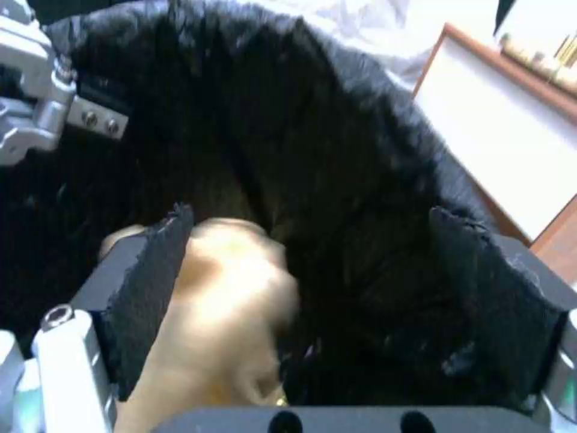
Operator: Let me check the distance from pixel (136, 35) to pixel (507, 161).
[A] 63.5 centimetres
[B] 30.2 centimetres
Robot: A
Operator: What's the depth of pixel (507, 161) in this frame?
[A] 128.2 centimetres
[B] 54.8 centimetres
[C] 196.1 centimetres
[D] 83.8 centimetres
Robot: B
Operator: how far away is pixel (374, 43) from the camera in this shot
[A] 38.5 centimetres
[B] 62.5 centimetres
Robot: B
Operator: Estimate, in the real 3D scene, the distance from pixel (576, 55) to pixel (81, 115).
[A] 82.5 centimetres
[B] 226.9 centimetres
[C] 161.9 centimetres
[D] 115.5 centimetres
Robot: A
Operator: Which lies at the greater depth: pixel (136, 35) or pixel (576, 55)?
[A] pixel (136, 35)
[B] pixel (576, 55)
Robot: B
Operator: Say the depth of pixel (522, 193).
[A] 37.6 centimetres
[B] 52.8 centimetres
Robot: B
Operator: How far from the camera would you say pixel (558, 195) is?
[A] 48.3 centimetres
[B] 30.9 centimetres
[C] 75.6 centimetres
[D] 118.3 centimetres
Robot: A
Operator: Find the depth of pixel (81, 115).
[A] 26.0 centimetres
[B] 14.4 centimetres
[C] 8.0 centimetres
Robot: B
